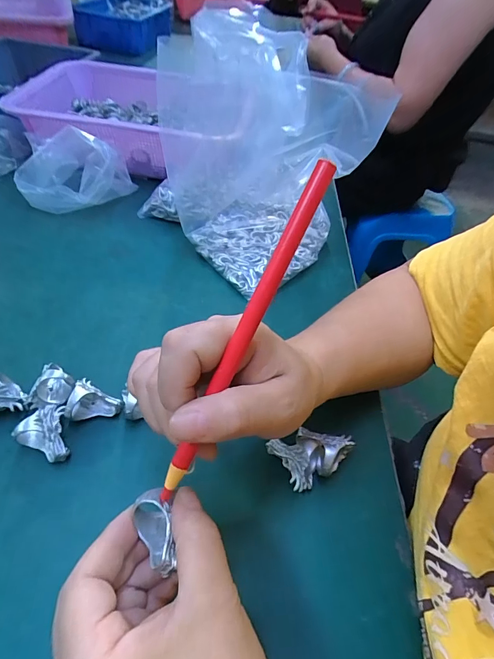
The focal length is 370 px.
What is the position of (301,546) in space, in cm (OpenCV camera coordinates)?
(3.5, 13.9, 23.6)

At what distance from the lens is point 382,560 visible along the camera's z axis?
0.236 meters

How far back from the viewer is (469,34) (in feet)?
2.049

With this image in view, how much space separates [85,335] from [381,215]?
84.6 cm

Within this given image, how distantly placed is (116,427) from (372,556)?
19.8 cm

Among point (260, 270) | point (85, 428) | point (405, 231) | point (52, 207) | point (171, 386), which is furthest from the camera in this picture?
point (405, 231)

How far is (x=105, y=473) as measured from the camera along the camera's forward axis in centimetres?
25.8

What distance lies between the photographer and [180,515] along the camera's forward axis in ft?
0.563

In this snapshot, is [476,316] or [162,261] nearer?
[476,316]

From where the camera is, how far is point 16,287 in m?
0.374

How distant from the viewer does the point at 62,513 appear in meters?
0.237

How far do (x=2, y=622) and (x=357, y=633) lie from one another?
0.642 ft

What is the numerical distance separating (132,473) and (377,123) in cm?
34.0

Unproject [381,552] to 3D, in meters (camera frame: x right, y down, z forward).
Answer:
(0.087, 0.145, 0.239)

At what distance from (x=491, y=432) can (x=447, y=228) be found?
0.997m

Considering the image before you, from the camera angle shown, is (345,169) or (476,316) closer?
(476,316)

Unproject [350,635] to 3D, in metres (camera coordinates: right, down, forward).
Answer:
(0.058, 0.172, 0.207)

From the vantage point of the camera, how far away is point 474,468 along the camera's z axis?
192 millimetres

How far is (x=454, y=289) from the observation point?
0.267 meters

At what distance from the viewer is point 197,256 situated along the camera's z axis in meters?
0.420

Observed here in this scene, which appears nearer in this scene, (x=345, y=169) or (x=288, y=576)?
(x=288, y=576)

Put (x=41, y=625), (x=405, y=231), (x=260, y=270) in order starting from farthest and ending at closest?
(x=405, y=231) → (x=260, y=270) → (x=41, y=625)

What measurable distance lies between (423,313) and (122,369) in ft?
0.822
